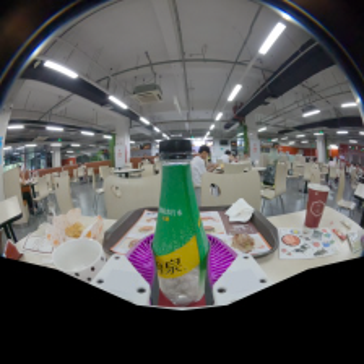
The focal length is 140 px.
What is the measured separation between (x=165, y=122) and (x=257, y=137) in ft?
15.397

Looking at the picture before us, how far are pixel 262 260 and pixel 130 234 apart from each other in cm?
32.9

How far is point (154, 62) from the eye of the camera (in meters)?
2.656

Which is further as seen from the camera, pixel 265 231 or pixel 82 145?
pixel 82 145

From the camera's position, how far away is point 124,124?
6.052 m

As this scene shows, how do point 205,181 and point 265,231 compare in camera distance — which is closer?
point 265,231

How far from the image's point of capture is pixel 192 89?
14.147 feet

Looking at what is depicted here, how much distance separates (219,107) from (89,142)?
22.317 ft

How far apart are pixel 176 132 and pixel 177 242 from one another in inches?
313.80

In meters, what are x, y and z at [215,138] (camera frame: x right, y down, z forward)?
(1.726, -2.254, 7.209)

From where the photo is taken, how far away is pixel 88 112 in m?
4.420

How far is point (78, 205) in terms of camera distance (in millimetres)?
2663

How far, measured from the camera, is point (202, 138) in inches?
291.40

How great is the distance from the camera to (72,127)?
4.587 metres

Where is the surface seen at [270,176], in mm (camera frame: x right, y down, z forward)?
(1524, -86, 2132)

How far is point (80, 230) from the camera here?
282 mm

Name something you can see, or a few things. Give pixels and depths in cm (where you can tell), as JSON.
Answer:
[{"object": "tray", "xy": [268, 226], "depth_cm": 30.1}, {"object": "green bottle", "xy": [177, 228], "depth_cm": 9.5}, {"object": "tabletop", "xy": [325, 260]}]
